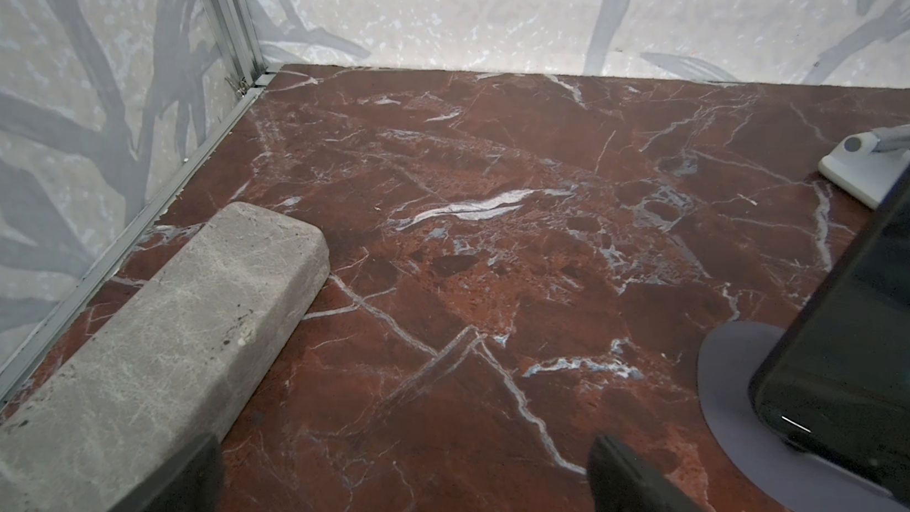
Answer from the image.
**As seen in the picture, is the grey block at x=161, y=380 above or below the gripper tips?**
Above.

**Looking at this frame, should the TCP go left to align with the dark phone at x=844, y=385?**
No.

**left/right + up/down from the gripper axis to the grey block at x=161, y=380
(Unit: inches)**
Left by 3.8 in, down by 1.0 in.

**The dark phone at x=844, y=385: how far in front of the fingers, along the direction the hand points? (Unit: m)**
0.018 m.

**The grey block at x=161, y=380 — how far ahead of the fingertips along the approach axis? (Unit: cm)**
5.1 cm.

